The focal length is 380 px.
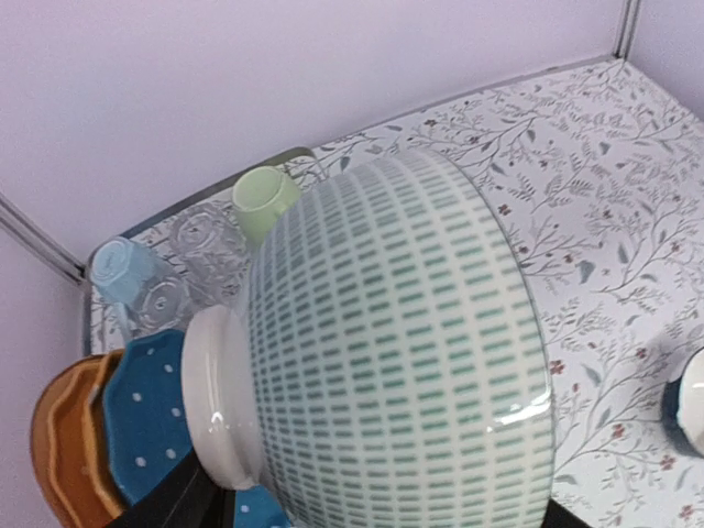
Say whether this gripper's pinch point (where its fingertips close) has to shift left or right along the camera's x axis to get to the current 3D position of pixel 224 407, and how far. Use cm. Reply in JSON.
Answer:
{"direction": "left", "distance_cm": 2.4}

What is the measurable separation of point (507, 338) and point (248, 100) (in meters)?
0.511

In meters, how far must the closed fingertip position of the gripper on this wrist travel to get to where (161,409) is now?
0.208

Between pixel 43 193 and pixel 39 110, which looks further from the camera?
pixel 43 193

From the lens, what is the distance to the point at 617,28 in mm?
549

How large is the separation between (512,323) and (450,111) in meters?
0.573

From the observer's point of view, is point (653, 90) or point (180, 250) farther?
point (653, 90)

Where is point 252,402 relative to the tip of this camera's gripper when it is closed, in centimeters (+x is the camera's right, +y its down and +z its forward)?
(-1.7, -2.7, -3.3)

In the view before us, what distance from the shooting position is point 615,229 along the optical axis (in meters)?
0.385

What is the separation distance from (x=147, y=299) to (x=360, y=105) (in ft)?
1.346

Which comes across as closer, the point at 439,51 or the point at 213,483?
the point at 213,483

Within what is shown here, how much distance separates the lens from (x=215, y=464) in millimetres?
63

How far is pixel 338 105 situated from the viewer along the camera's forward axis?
53.3 centimetres

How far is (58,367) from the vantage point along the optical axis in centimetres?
43.5

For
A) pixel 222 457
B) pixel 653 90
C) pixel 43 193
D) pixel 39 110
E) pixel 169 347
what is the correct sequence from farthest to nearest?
pixel 653 90
pixel 43 193
pixel 39 110
pixel 169 347
pixel 222 457

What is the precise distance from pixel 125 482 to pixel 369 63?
0.550 meters

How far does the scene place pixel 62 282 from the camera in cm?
52.2

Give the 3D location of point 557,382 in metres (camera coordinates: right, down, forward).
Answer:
(0.206, 0.122, 0.318)

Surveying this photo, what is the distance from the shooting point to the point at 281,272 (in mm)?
62

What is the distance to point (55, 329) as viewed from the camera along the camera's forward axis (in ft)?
1.527

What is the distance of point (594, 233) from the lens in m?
0.389

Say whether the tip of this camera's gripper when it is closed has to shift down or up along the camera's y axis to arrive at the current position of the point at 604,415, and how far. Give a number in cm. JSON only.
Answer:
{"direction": "down", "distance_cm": 10.2}

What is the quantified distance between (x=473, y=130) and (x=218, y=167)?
1.280 feet

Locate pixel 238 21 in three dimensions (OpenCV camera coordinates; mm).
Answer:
(-135, -289, 381)

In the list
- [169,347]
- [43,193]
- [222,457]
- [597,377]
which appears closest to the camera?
[222,457]

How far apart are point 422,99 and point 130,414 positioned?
582 mm

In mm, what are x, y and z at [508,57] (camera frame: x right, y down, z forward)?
(280, -352, 552)
